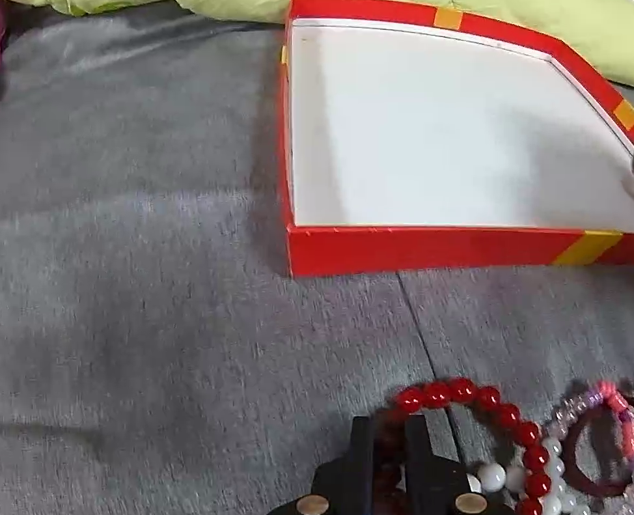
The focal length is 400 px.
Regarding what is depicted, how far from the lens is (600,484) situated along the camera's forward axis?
105 millimetres

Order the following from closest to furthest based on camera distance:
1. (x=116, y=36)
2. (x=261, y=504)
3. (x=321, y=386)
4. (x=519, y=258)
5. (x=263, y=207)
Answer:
(x=261, y=504) < (x=321, y=386) < (x=519, y=258) < (x=263, y=207) < (x=116, y=36)

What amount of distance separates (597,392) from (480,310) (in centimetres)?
5.9

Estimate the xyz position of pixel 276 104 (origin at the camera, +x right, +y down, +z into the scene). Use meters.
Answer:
(-0.027, -0.095, 0.234)

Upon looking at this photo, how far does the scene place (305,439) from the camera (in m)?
0.120

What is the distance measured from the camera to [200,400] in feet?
0.416

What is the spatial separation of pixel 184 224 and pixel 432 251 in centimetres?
10.8

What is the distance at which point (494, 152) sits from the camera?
0.206 metres

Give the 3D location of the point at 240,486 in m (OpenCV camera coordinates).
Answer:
(-0.027, 0.070, 0.109)

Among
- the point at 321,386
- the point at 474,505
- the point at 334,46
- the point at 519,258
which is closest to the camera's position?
the point at 474,505

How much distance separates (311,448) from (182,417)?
45 mm

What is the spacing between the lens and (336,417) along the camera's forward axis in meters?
0.124

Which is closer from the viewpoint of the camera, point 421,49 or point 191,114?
point 191,114

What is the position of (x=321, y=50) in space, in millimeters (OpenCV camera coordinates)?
(-2, -156, 272)

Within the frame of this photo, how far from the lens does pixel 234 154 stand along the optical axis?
20.4cm

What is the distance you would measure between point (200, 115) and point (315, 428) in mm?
190

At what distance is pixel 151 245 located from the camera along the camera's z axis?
166 millimetres

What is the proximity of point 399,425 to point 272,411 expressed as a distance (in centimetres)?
4.2

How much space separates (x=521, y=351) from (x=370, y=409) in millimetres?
66

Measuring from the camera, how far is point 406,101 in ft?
0.758

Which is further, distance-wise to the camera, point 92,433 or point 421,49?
point 421,49

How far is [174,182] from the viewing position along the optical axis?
0.190 metres

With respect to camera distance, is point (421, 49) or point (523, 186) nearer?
point (523, 186)
